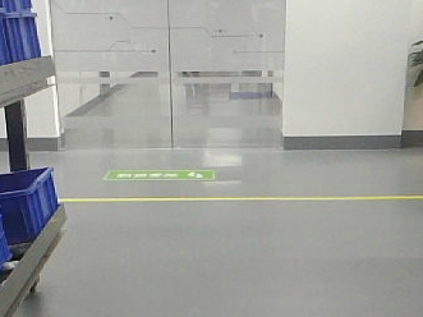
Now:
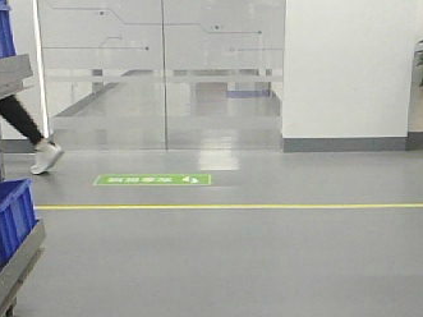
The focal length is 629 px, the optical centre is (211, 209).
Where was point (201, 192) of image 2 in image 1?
[205, 186]
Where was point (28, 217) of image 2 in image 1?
[52, 201]
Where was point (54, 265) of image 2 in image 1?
[70, 249]
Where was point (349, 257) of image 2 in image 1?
[342, 242]
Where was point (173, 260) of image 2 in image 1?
[180, 245]
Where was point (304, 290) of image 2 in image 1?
[300, 271]
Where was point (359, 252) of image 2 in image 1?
[352, 238]
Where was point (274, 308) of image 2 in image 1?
[272, 286]
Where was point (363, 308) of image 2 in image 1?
[353, 285]
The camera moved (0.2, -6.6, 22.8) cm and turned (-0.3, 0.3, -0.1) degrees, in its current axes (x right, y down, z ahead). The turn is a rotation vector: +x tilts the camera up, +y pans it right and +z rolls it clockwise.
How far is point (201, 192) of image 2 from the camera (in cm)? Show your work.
Match in image 1: (205, 186)
Lens distortion: small
Without the rotation = (205, 186) rotated by (0.3, -0.3, 0.1) degrees = (202, 183)
Parallax in y = 183 - 192 = -9 px, too small to triangulate
Depth by eye ≈ 369.6 cm
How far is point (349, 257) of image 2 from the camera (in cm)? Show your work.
Match in image 1: (342, 242)
Lens distortion: small
Without the rotation = (342, 242) rotated by (0.3, -0.3, 0.1) degrees = (338, 239)
Parallax in y = 239 - 257 = -18 px
Pixels from centre = 239 - 209 = 30 px
Depth = (focal length × move down - pixels from centre × move ahead) / parallax = (629 × (-6.6) - 30 × 22.8) / (-18) = (-4151.4 - 684) / (-18) = -4835.4 / (-18) = 268.6 cm
